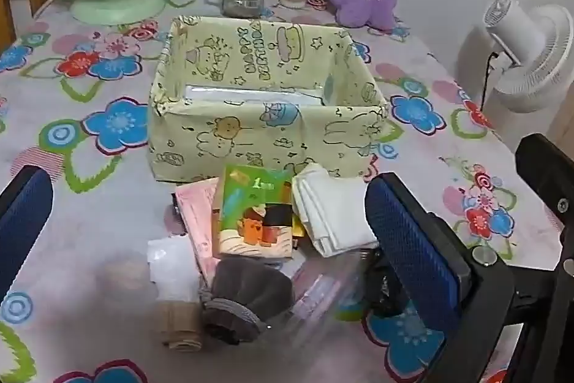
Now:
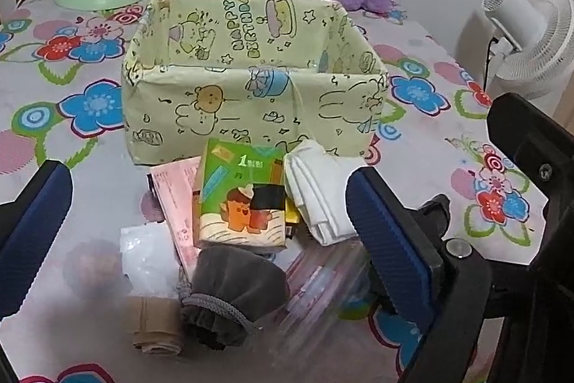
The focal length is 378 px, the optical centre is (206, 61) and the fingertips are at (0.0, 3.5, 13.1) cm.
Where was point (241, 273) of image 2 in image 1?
[255, 280]
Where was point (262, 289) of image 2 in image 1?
[272, 294]
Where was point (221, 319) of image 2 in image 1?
[238, 320]
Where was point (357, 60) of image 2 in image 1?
[359, 90]
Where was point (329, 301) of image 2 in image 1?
[329, 305]
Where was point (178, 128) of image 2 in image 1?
[198, 152]
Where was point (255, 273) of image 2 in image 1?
[266, 281]
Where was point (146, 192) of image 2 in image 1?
[168, 208]
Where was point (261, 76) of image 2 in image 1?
[274, 109]
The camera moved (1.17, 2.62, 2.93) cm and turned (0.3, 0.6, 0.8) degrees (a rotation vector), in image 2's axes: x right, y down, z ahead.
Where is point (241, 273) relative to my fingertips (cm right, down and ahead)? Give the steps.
In image 1: (255, 280)
Lens distortion: too large to triangulate
Depth by eye ≈ 17.8 cm
Right of the camera ≈ 1.9 cm
Down from the camera ≈ 11.2 cm
From the fingertips = (right, down, depth) − fingertips = (1.9, 11.2, 17.8) − (0.0, 3.5, 13.1) = (1.9, 7.7, 4.7) cm
Between the fingers? no
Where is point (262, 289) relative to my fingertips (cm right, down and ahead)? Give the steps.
In image 1: (272, 294)
Lens distortion: too large to triangulate
Depth by eye ≈ 17.0 cm
Right of the camera ≈ 2.9 cm
Down from the camera ≈ 11.9 cm
From the fingertips = (right, down, depth) − fingertips = (2.9, 11.9, 17.0) − (0.0, 3.5, 13.1) = (2.9, 8.4, 3.9) cm
Between the fingers? no
